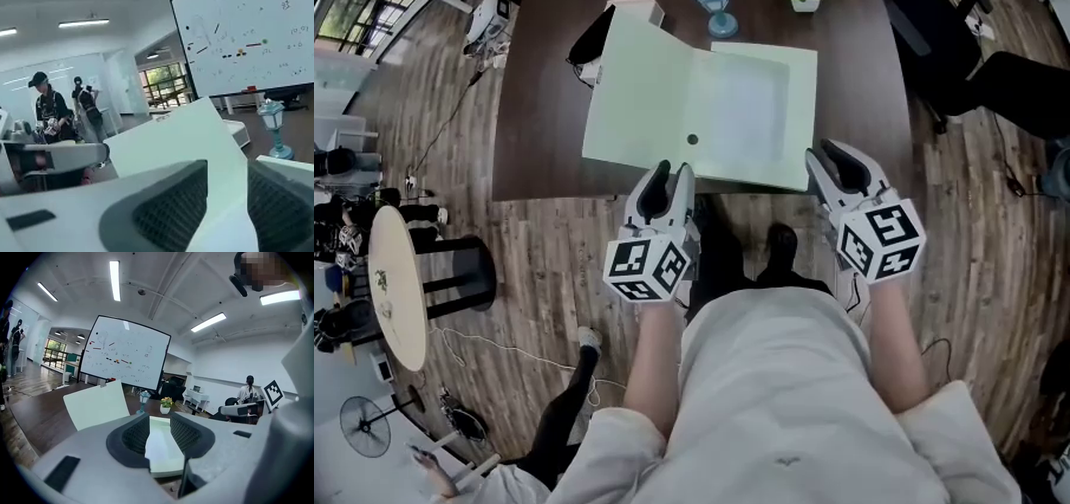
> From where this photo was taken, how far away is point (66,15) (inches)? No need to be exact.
172 inches.
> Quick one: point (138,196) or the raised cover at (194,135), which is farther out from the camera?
The raised cover at (194,135).
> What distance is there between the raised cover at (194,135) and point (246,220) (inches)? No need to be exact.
10 inches.
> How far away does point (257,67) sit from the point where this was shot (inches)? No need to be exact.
36 inches.
